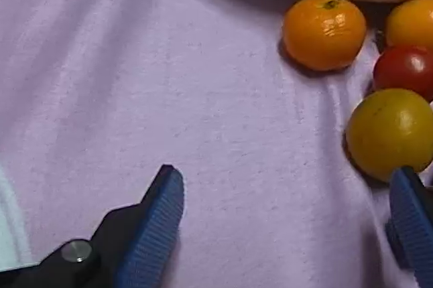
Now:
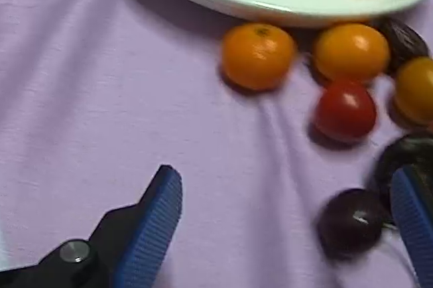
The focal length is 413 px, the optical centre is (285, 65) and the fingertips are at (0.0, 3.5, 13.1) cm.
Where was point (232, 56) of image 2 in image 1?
[295, 32]
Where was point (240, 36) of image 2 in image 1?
[305, 10]
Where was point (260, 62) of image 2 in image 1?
[328, 39]
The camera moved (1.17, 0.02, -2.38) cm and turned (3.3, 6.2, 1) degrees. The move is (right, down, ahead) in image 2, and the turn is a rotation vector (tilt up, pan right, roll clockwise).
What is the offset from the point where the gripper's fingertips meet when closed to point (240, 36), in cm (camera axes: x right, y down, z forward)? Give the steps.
Same point in image 1: (305, 10)
Lens distortion: small
With the camera's turn undone = (305, 10) rotated by (-3.3, -6.2, -1) degrees = (260, 34)
Shift in x = 260 - 240 = 20 px
Pixels from centre = 260 - 285 = -25 px
Depth = (focal length * move right - pixels from centre * move ahead) / shift = (413 * 1.17 - (-25) * (-2.38)) / 20 = (483.21 - 59.5) / 20 = 423.71 / 20 = 21.2 cm
Right of the camera = (x - centre x) * depth / focal length = (240 - 285) * 21.2 / 413 = -2.3 cm
Down from the camera = (y - centre y) * depth / focal length = (36 - 65) * 21.2 / 413 = -1.5 cm
From the fingertips = (right, down, depth) - fingertips = (-2.3, -1.5, 21.2) - (0.0, 3.5, 13.1) = (-2.3, -5.0, 8.1) cm
Between the fingers? no
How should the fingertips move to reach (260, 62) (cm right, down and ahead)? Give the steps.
Same point in image 1: (328, 39)
Lens distortion: small
With the camera's turn undone = (328, 39) rotated by (-3.3, -6.2, -1) degrees = (283, 63)
Shift in x = 283 - 260 = 23 px
Pixels from centre = 283 - 285 = -2 px
Depth = (focal length * move right - pixels from centre * move ahead) / shift = (413 * 1.17 - (-2) * (-2.38)) / 23 = (483.21 - 4.76) / 23 = 478.45 / 23 = 20.8 cm
Right of the camera = (x - centre x) * depth / focal length = (260 - 285) * 20.8 / 413 = -1.3 cm
Down from the camera = (y - centre y) * depth / focal length = (62 - 65) * 20.8 / 413 = -0.2 cm
From the fingertips = (right, down, depth) - fingertips = (-1.3, -0.2, 20.8) - (0.0, 3.5, 13.1) = (-1.3, -3.7, 7.7) cm
Between the fingers? no
